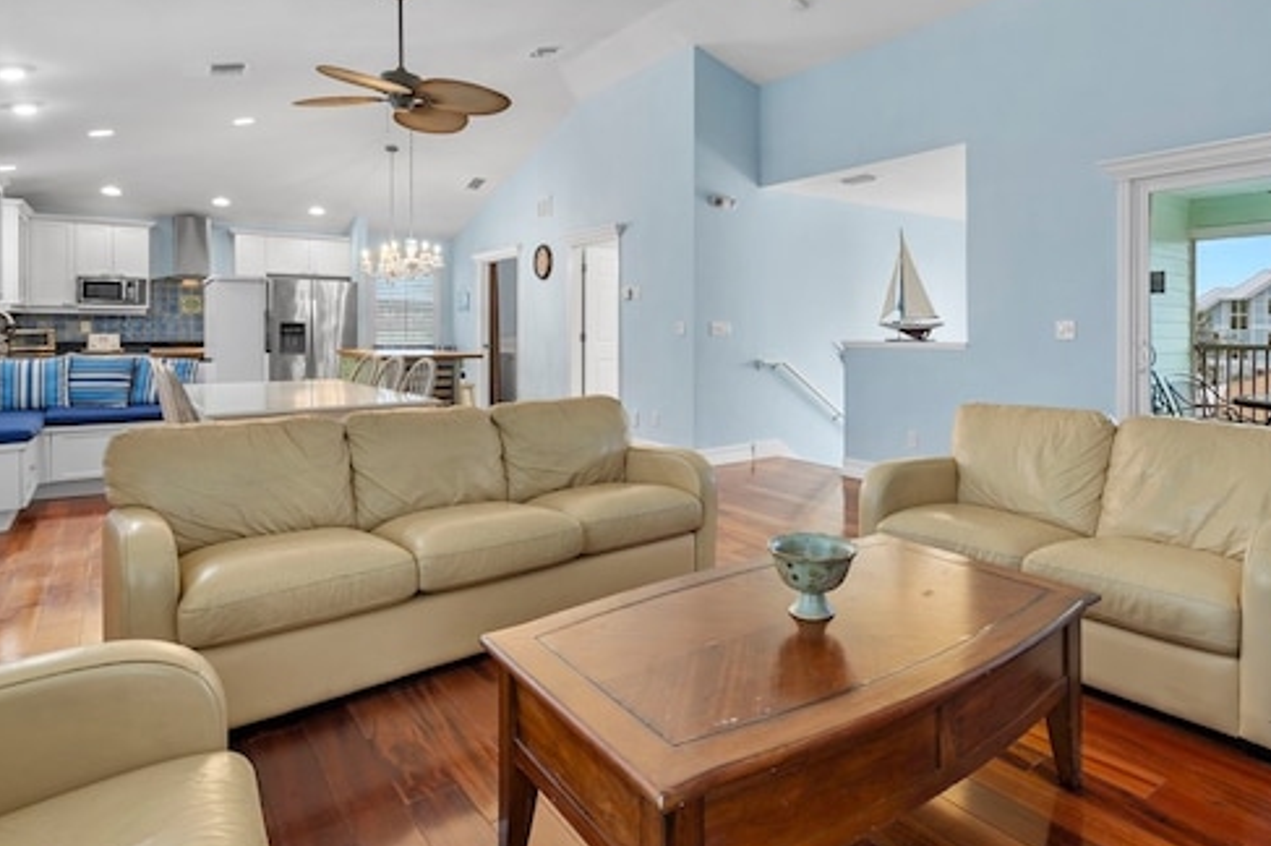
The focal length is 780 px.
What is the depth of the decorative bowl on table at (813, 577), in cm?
176.0
